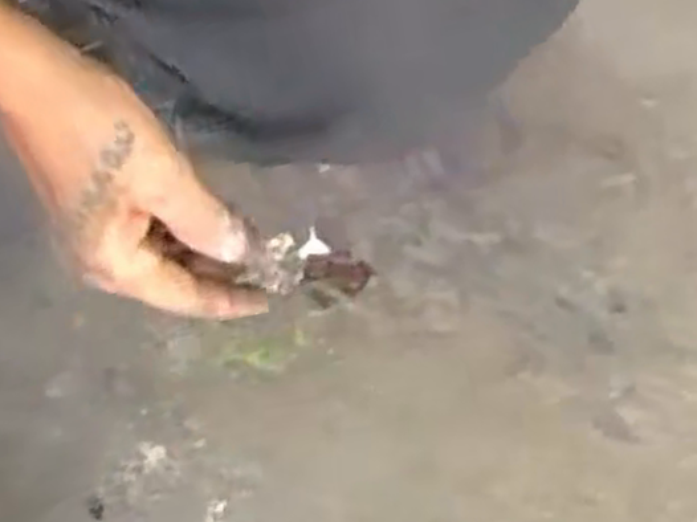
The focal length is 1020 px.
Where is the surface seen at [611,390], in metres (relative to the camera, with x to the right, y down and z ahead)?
(0.144, 0.072, 0.583)

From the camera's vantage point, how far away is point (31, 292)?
1.809 ft

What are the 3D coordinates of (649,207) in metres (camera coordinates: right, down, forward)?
(0.169, -0.029, 0.612)

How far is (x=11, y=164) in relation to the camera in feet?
1.89

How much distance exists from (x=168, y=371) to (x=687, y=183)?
31.8 cm

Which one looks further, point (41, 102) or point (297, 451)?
point (297, 451)

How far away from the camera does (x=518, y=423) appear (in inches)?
22.53

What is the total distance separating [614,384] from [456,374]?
87mm

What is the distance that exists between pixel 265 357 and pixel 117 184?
0.631ft

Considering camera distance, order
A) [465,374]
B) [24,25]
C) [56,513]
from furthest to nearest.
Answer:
[465,374] → [56,513] → [24,25]

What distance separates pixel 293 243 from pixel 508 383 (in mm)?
143

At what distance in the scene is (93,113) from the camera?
390 millimetres

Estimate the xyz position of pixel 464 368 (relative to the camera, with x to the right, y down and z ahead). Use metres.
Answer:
(0.063, 0.060, 0.574)

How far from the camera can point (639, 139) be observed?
2.052 feet

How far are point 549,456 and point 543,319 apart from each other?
0.248 feet

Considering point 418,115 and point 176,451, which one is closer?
point 418,115

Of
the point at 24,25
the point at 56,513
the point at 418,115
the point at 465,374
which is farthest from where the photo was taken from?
the point at 465,374

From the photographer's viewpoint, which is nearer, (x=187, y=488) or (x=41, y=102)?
(x=41, y=102)

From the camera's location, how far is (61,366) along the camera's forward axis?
0.54 m

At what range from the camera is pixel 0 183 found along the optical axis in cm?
56.9

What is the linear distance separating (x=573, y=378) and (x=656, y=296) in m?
0.07

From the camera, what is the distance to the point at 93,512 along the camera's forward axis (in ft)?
1.73

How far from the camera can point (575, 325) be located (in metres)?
0.59
